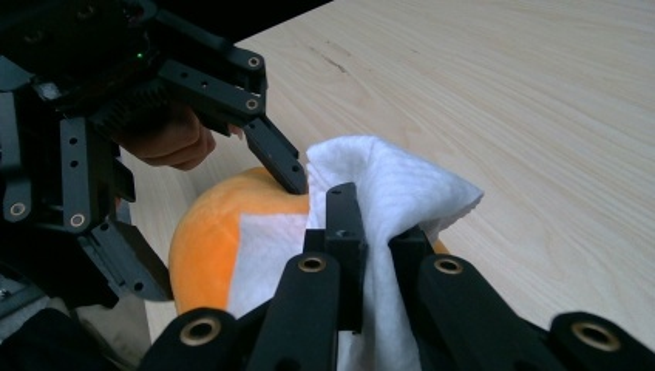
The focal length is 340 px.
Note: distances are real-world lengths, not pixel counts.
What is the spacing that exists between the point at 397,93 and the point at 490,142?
109mm

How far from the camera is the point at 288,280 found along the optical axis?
63mm

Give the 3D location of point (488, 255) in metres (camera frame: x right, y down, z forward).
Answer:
(0.101, 0.044, 0.209)

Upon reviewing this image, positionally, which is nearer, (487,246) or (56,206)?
(56,206)

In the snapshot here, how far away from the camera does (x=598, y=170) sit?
0.235 m

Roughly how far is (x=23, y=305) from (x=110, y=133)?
138.7 cm

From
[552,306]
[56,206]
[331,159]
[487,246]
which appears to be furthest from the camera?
[487,246]

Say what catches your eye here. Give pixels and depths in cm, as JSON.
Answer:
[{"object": "orange plush ball", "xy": [204, 238], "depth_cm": 11.4}, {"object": "white wipe", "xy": [371, 232], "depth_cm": 8.1}]

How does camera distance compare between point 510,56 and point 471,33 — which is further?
point 471,33

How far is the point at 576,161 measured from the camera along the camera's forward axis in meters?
0.243

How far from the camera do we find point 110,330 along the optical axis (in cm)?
30.6

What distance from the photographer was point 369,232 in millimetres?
81

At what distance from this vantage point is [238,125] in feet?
0.523

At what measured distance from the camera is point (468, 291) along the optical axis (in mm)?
59

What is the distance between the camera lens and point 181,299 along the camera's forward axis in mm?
129

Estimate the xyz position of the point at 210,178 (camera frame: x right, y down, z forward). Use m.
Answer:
(-0.107, -0.006, 0.310)

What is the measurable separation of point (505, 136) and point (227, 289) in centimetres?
25.6
